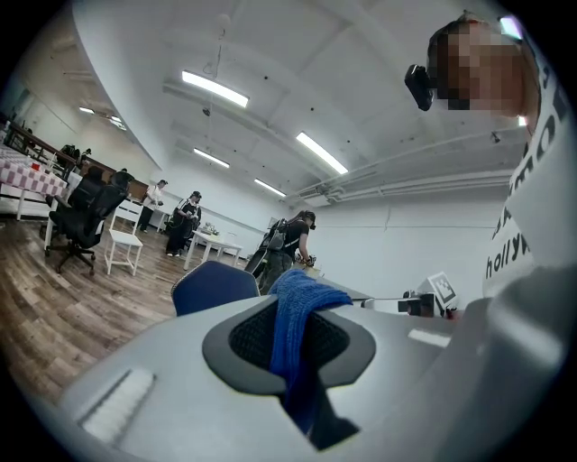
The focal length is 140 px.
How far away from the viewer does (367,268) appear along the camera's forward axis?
8.800 feet

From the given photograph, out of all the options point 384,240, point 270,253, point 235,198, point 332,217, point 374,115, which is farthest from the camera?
point 235,198

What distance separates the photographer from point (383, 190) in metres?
2.484

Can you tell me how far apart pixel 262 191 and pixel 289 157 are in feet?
8.280

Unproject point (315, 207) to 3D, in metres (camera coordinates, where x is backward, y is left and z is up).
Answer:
(-5.204, -1.192, 0.770)

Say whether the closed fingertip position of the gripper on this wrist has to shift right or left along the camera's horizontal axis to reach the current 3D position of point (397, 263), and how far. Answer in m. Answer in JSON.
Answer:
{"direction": "right", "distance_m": 2.208}

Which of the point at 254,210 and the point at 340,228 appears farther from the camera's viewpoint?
the point at 254,210

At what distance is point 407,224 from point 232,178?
5.950 meters

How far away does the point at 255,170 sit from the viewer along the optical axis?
15.918 feet

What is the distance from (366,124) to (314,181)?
8.237ft

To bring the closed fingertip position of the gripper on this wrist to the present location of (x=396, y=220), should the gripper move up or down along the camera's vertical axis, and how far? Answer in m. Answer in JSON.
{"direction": "up", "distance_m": 0.207}

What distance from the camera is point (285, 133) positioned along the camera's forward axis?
302.3cm

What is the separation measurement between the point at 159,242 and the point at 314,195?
4.750 meters

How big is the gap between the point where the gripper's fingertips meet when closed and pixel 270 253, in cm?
143.4

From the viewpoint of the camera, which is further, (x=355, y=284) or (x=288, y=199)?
(x=288, y=199)

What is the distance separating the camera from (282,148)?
3216 millimetres

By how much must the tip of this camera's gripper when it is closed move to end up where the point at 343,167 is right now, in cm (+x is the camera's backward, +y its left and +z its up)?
(-232.3, -114.5, 124.4)

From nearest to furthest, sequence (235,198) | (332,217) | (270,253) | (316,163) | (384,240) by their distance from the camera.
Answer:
(270,253)
(384,240)
(316,163)
(332,217)
(235,198)

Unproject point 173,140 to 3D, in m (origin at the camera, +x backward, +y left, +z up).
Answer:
(-3.391, 3.802, 2.997)

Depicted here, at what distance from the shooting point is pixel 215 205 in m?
5.092

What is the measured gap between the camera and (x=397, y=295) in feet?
6.383

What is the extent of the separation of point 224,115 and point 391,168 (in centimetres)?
412.9

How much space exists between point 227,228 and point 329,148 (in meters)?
4.726

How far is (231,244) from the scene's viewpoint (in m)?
2.459

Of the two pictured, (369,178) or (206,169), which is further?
(206,169)

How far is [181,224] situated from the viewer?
2511 millimetres

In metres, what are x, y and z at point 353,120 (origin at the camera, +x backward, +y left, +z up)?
(-2.134, -1.390, 2.154)
